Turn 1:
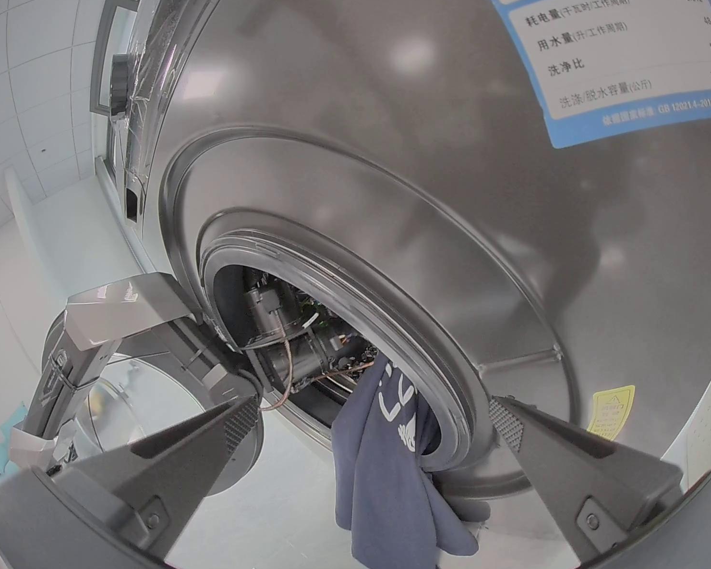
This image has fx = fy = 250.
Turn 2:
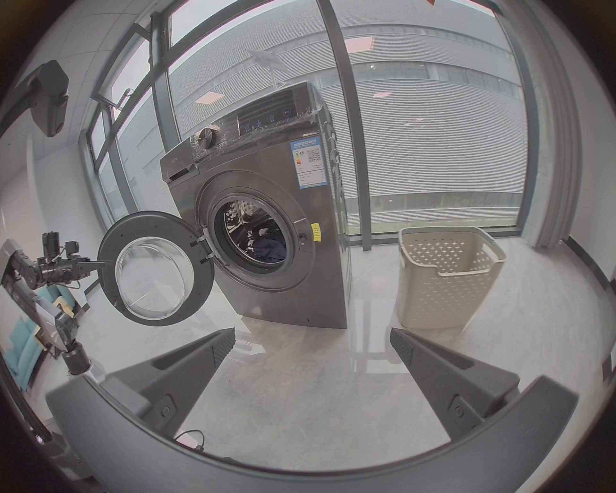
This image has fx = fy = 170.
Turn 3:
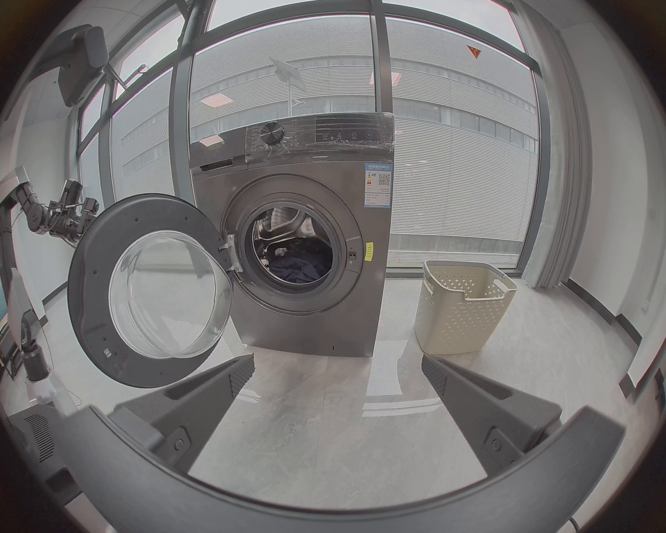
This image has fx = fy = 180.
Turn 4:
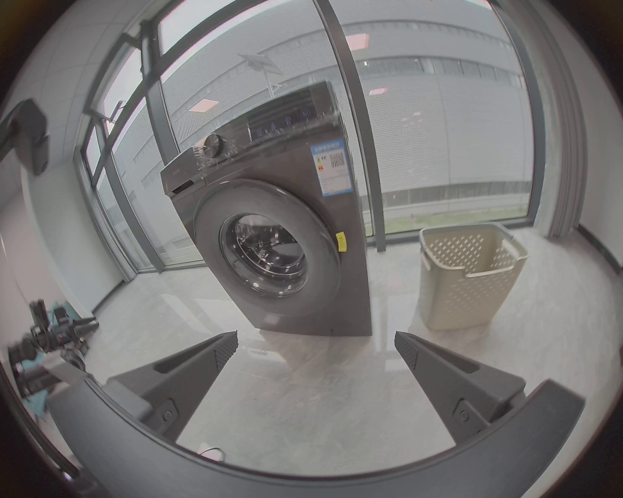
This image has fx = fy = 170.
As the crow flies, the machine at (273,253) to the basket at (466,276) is 0.631 m.
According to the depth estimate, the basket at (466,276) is 0.384 m from the camera.
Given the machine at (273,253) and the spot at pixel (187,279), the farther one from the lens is the spot at pixel (187,279).
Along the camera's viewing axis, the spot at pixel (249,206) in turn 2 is 0.598 m out.
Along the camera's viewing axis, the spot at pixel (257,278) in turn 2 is 0.620 m out.
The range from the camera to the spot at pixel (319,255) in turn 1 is 0.134 m.
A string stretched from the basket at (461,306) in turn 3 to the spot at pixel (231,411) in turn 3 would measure 0.903 m.
